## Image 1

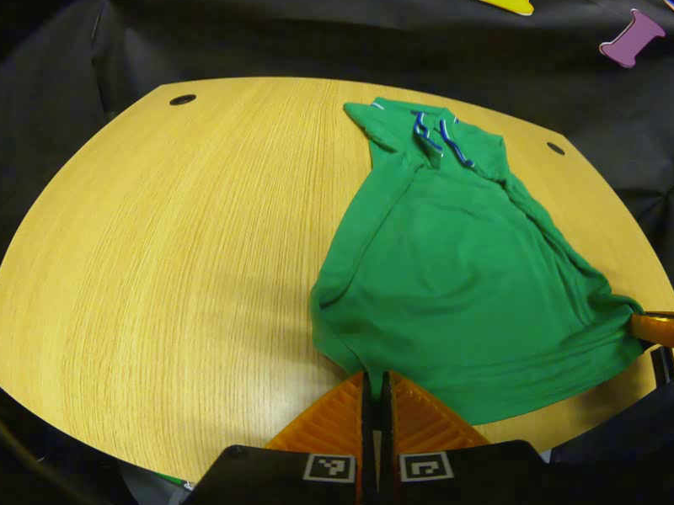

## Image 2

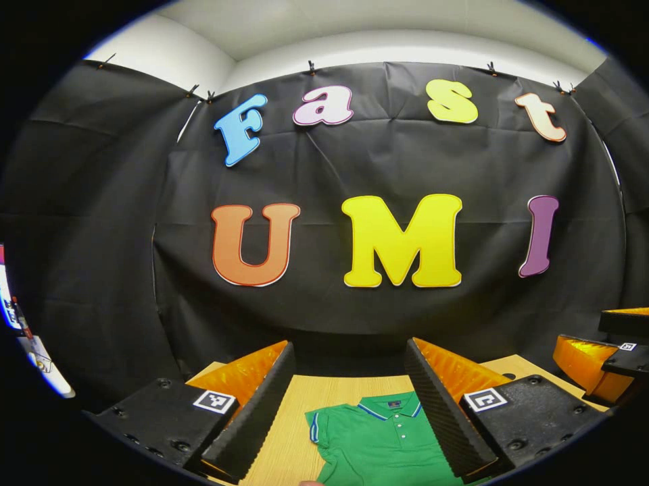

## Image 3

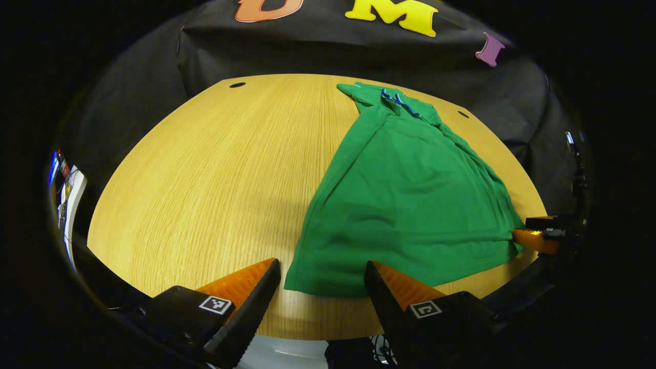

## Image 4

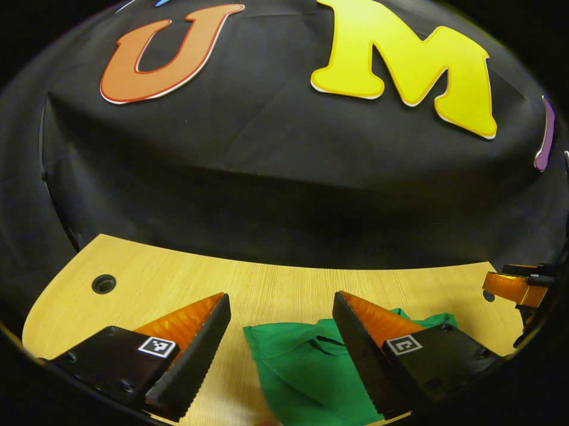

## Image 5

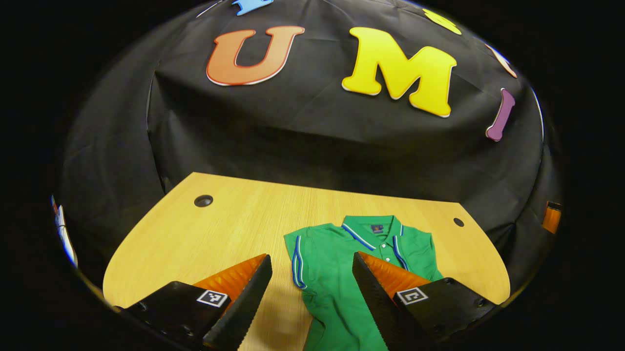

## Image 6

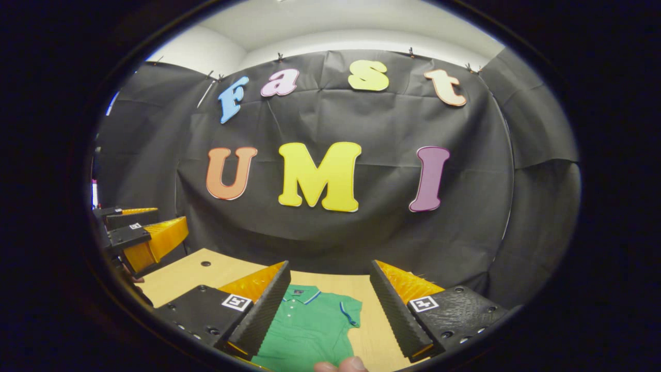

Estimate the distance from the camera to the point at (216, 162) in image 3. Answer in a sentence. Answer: The point at (216, 162) in image 3 sits about 19.1 centimeters away.
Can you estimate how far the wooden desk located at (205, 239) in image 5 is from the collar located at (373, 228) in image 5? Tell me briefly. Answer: approx 40.8 centimeters
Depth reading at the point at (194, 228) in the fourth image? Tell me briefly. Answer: Roughly 32.3 centimeters from the viewpoint.
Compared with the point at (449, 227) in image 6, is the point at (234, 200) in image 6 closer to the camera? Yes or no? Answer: no
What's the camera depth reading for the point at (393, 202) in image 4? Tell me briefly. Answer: Estimated at 26.7 centimeters.
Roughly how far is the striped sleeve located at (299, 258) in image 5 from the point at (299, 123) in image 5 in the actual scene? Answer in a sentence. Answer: My estimate is 37.4 centimeters.
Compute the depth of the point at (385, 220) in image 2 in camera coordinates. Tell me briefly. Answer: Roughly 56.8 centimeters.
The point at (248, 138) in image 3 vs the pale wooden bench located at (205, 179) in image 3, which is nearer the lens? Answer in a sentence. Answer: The nearer one is the pale wooden bench located at (205, 179) in image 3.
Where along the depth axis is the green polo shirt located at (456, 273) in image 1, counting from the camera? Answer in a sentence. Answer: I'd estimate 22.8 centimeters.
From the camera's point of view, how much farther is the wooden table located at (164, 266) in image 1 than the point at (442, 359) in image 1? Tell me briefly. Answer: 3.0 centimeters behind.
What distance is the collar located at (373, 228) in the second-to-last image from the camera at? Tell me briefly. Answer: Around 36.6 centimeters.
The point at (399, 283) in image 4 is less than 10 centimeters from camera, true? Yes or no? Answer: no
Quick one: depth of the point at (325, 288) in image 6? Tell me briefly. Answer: Approximately 55.3 centimeters.
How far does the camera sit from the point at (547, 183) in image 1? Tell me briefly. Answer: Around 36.5 centimeters.
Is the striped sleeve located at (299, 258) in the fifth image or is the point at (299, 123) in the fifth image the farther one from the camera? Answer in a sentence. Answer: It would be the point at (299, 123) in the fifth image.
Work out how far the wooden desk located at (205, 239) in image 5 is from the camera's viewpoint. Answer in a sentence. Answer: It's roughly 26.0 centimeters from the lens.
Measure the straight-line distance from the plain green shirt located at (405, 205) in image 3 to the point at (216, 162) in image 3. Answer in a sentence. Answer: The distance is about 25.8 centimeters.
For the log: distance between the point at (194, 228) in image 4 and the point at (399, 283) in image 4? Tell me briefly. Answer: Around 40.1 centimeters.
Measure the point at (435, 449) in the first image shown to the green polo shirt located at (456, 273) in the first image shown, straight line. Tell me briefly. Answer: Estimated: 18.8 centimeters.
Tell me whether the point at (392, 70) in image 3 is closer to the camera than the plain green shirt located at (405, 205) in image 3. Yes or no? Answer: no
